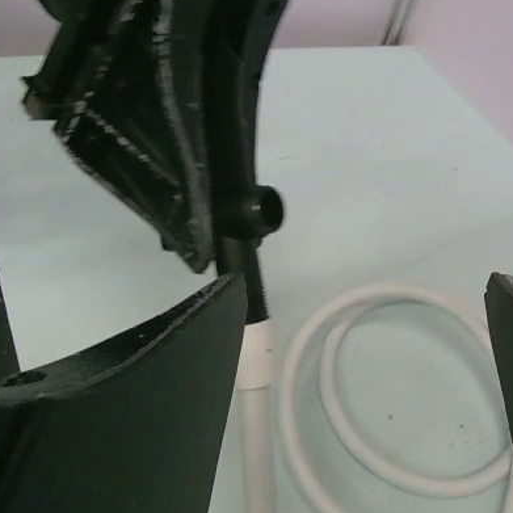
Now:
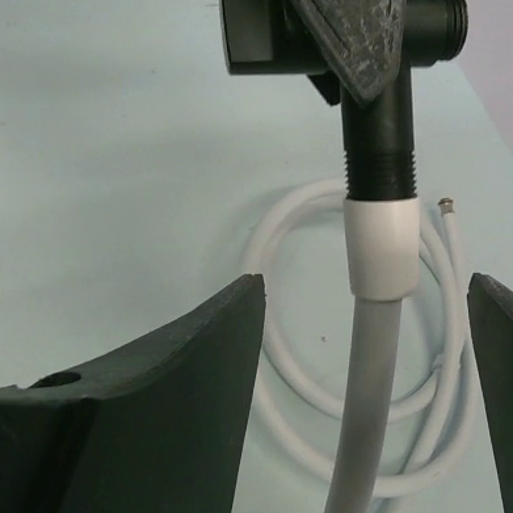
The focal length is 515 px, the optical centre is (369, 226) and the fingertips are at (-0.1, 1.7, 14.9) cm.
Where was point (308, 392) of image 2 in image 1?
[374, 464]
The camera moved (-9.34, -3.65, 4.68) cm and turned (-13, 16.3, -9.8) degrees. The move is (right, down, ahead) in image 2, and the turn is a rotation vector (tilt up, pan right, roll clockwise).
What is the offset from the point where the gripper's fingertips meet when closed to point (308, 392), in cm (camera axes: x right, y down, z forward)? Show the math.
Same point in image 1: (374, 464)
Lens distortion: small
Corrected for the turn = (374, 464) rotated by (13, -16.3, 9.8) degrees = (199, 326)
Shift in x = 199 − 308 = -109 px
Pixels from centre = 199 − 369 = -170 px
Depth = (focal length × move right − pixels from centre × move ahead) ÷ shift = (515 × (-9.34) − (-170) × 4.68) ÷ (-109) = (-4810.1 − (-795.6)) ÷ (-109) = -4014.5 ÷ (-109) = 36.8 cm
Right of the camera = (x − centre x) × depth ÷ focal length = (308 − 369) × 36.8 ÷ 515 = -4.4 cm
Down from the camera = (y − centre y) × depth ÷ focal length = (392 − 226) × 36.8 ÷ 515 = 11.9 cm
Offset = (right, down, depth) − fingertips = (-4.4, 11.9, 36.8) − (-0.1, 1.7, 14.9) = (-4.3, 10.2, 21.9) cm
Is that point where the fingertips would close? no
